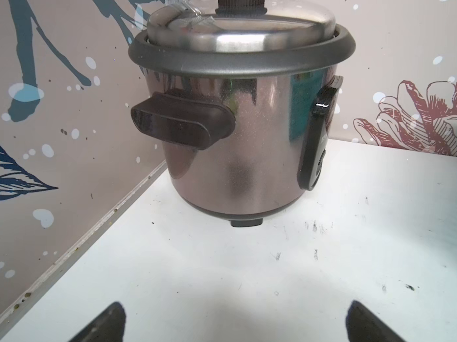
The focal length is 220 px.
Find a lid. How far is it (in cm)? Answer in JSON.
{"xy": [231, 23], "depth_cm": 15.7}
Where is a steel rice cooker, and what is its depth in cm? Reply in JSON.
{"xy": [238, 58], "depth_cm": 14.0}
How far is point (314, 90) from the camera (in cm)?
17.6
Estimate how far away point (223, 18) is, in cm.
16.5
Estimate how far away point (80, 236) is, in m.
0.317
